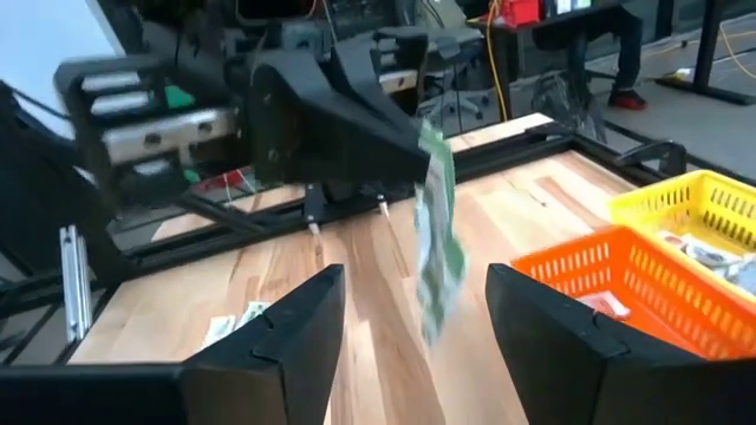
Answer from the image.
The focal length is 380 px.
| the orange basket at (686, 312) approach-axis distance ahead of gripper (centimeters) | 14.9 |
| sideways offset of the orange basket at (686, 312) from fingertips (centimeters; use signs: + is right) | 22.0 |
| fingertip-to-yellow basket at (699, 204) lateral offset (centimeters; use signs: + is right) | 31.1 |
